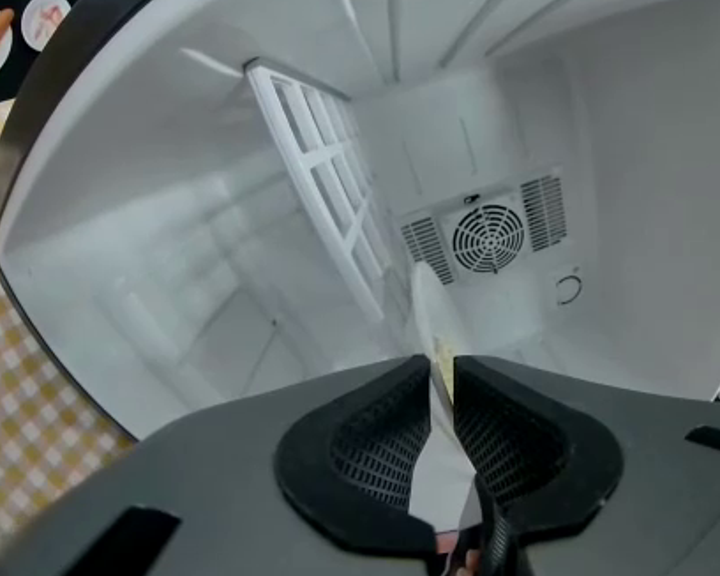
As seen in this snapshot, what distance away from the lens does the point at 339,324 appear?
34.9 centimetres

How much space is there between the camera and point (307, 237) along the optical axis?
0.29 meters

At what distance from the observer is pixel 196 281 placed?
0.23m

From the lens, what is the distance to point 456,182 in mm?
232

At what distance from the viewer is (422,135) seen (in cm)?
21.0

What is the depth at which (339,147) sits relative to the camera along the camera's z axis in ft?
0.43

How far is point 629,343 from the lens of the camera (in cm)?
22.3

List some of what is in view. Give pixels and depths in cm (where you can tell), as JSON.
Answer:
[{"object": "fan vent", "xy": [486, 235], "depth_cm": 25.0}, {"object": "plate", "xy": [427, 315]}]

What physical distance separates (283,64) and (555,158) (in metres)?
0.26

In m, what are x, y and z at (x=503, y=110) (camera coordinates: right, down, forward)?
(0.126, -0.162, 0.184)

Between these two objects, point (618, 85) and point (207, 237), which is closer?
point (618, 85)

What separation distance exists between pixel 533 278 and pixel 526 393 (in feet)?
0.88

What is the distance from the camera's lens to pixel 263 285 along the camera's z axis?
0.30 m

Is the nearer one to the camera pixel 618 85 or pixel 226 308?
pixel 618 85

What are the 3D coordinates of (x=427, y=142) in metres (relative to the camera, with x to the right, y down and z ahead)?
(0.058, -0.132, 0.214)

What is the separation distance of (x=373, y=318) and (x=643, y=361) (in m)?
0.32

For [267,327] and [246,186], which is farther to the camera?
[267,327]
